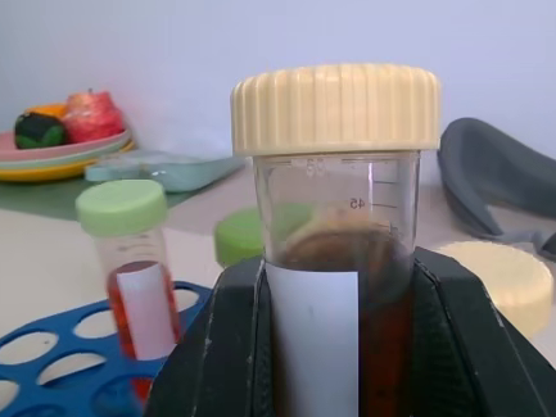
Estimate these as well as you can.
> Which has the lower depth value, the cream cap seen at 335,113 or the point at 528,193? Format: JSON
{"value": "cream cap seen at 335,113"}
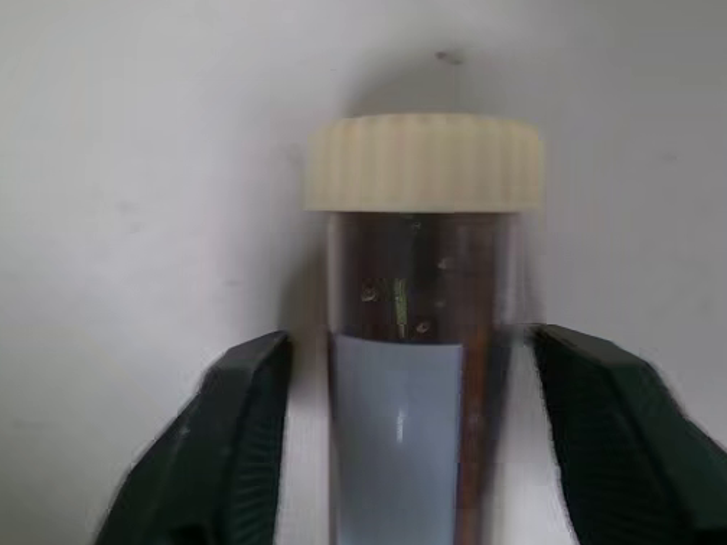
> Which has the lower depth value, the cream cap seen at 426,166 or the point at 577,46? Format: JSON
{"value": "cream cap seen at 426,166"}
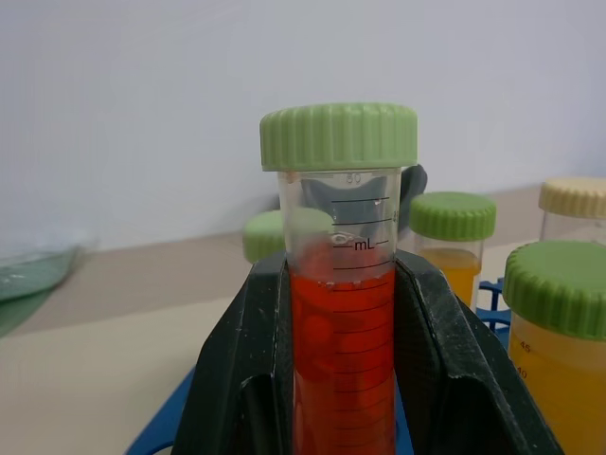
> Which has the lower depth value, the point at 540,373 or the point at 269,119? Format: JSON
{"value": "point at 269,119"}
